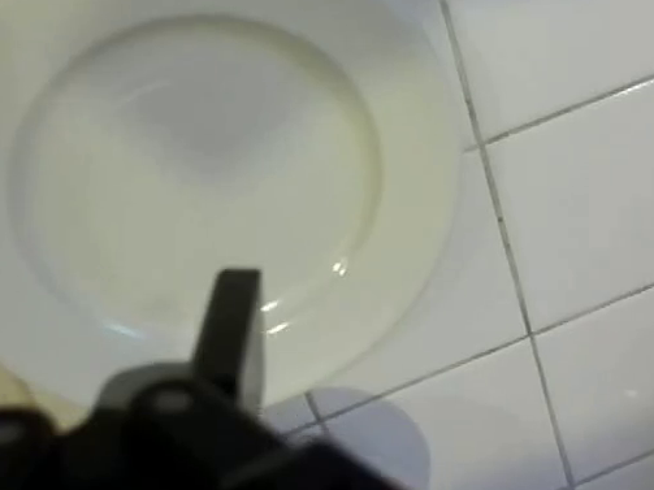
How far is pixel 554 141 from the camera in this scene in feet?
1.367

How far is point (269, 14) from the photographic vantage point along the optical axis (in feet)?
1.153

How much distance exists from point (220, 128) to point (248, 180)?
2.6 cm

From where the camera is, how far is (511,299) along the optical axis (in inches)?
17.96

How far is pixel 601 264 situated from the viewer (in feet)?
1.496

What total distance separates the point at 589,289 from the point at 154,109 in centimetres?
22.9

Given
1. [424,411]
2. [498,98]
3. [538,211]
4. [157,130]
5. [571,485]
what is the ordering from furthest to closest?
[571,485], [424,411], [538,211], [498,98], [157,130]

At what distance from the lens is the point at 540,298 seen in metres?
0.459

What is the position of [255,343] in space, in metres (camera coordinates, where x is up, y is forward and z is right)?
(-0.014, 0.140, -0.010)

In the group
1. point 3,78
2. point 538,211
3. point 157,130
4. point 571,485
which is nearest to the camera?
point 3,78

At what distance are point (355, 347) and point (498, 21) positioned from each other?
0.154 meters

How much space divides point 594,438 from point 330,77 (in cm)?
26.2

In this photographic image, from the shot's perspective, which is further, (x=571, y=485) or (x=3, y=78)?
(x=571, y=485)

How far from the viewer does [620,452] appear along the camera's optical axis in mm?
524

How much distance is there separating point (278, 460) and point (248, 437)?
12 mm

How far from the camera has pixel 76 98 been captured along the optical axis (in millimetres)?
355

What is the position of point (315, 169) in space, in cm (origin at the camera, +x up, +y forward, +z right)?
(3.1, 39.1, -0.5)

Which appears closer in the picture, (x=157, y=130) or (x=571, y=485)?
(x=157, y=130)

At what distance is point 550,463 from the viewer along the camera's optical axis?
515mm

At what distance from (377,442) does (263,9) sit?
9.13 inches

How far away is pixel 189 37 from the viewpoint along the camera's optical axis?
1.160 ft

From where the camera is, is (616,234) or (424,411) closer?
(616,234)

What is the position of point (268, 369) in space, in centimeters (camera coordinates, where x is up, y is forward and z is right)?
(-5.4, 42.1, -2.5)
